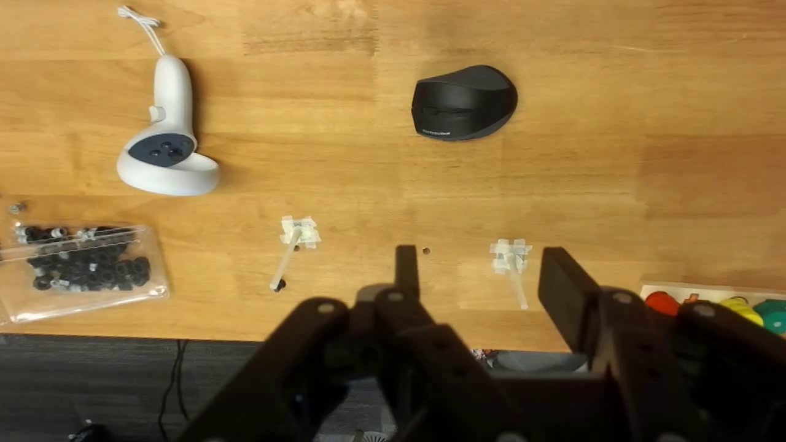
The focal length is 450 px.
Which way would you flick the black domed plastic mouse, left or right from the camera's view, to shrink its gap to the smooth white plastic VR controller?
Left.
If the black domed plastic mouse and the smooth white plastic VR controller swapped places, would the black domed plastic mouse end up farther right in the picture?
No.
